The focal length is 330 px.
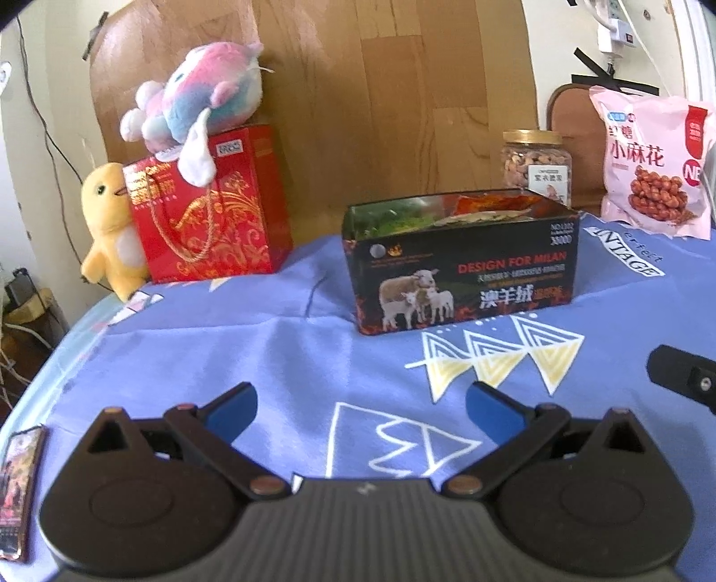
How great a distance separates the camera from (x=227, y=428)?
0.11 meters

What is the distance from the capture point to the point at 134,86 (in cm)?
37.0

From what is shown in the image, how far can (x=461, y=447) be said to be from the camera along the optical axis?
0.18 metres

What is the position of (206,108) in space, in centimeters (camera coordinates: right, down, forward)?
(-18.2, -22.8, 30.1)

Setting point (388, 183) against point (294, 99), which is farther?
point (388, 183)

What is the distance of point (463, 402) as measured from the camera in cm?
20.6

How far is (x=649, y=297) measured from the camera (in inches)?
9.72

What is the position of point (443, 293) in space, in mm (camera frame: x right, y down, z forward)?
(62, -12, 261)

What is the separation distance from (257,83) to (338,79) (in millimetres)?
122

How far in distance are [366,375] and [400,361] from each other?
0.03 meters

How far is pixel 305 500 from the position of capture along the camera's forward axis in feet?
0.18

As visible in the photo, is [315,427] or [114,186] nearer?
[315,427]

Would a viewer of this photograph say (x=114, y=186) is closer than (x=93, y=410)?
No

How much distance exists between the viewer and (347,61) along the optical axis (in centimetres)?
38.5

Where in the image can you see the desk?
(250, 344)

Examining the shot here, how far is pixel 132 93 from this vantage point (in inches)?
14.77

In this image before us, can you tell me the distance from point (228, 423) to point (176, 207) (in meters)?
0.38

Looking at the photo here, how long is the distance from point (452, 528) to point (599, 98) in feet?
1.98
